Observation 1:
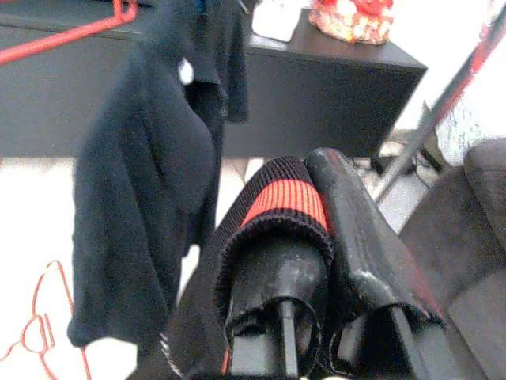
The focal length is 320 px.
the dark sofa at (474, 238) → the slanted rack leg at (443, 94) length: 32 cm
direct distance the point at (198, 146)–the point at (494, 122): 132 cm
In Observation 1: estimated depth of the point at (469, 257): 65 cm
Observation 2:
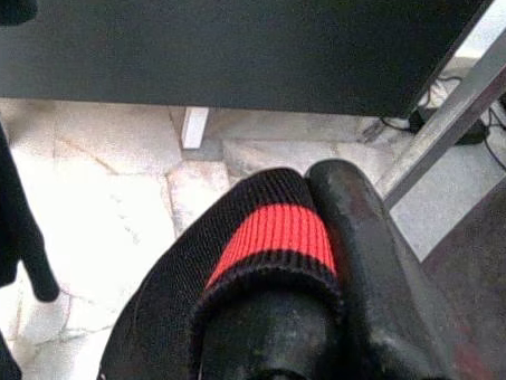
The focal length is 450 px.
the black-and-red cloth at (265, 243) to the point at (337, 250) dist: 1 cm
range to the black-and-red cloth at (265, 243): 6 cm
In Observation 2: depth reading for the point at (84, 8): 56 cm
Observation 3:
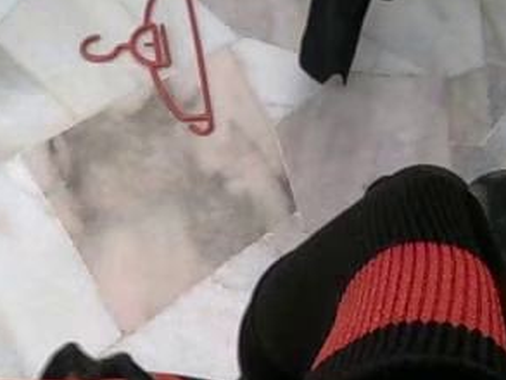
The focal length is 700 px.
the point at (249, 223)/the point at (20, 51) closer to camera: the point at (249, 223)
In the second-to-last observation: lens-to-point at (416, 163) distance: 37 cm
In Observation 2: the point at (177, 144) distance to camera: 97 cm
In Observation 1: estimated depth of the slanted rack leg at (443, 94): 49 cm
